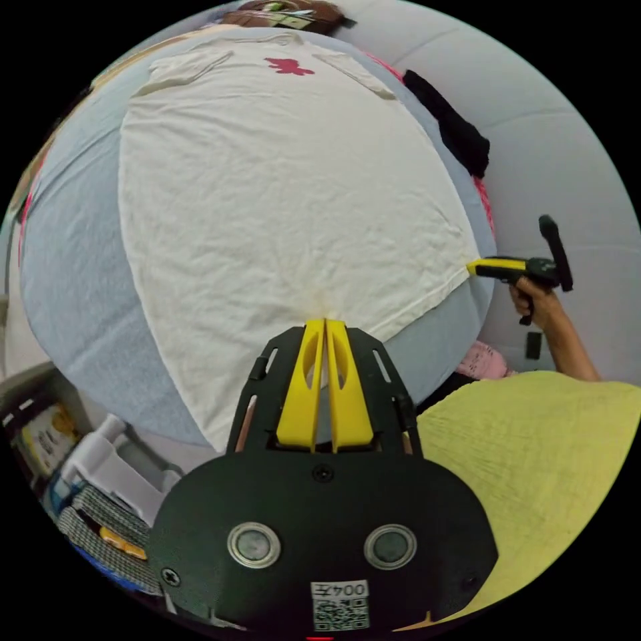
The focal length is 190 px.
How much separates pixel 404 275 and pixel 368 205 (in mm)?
110

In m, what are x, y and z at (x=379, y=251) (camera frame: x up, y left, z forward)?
(0.098, -0.072, 0.226)

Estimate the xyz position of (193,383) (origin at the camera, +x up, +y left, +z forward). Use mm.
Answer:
(-51, 118, 140)

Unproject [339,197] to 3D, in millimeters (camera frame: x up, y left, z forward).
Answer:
(156, -18, 196)

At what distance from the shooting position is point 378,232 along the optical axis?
0.224m

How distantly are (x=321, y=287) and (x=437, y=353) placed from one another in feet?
0.816

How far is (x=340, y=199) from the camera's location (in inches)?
7.72

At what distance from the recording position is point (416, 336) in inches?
10.58

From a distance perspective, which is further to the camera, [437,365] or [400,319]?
[437,365]

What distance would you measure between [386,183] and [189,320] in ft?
1.034

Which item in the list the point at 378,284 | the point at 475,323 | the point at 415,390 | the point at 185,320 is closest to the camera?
the point at 185,320

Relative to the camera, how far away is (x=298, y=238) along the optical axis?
178 mm

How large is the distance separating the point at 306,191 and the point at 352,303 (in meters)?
0.139

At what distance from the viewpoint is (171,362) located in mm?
131

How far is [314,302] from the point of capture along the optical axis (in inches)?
7.49

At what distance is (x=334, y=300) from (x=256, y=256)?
92mm

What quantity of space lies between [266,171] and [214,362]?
0.201 metres

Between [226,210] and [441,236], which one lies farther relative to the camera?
[441,236]

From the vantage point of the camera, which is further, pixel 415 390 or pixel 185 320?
pixel 415 390

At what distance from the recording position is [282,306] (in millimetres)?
175

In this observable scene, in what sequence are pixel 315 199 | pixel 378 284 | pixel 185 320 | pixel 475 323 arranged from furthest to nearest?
pixel 475 323, pixel 378 284, pixel 315 199, pixel 185 320

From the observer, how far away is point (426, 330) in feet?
0.920

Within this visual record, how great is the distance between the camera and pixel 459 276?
32.7 cm
